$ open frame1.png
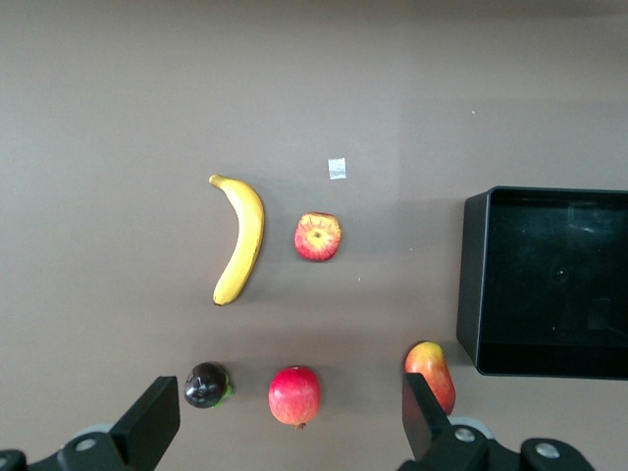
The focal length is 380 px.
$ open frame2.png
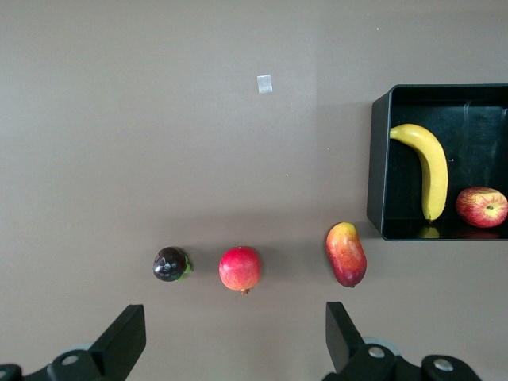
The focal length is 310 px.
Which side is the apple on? right
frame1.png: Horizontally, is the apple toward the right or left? right
